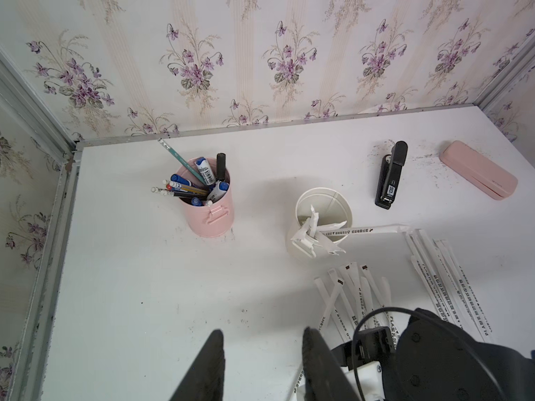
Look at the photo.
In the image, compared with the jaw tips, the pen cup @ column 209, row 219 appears higher.
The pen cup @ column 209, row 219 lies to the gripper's left.
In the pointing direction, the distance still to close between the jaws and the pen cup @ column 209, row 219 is 10.9 inches.
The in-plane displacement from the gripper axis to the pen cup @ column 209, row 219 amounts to 3.9 inches left and 4.2 inches down.
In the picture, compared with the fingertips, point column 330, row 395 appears lower.
